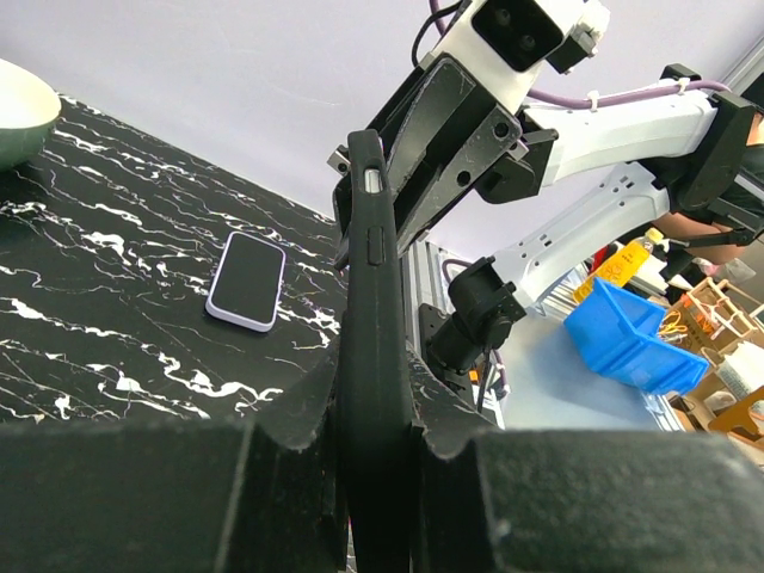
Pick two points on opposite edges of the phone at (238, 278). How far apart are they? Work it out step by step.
Real size ≈ 7.6 cm
Opposite edges: (216, 271), (279, 292)
Size in pixels = √((279 − 216)² + (292 − 271)²) = 66 px
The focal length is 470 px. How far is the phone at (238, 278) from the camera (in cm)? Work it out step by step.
Distance = focal length × real size ÷ size in pixels = 470 × 7.6 ÷ 66 = 54.1 cm
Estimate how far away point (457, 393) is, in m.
0.587
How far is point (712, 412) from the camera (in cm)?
252.9
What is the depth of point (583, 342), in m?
0.867
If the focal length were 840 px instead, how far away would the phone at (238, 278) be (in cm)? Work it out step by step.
Distance = focal length × real size ÷ size in pixels = 840 × 7.6 ÷ 66 = 96.7 cm
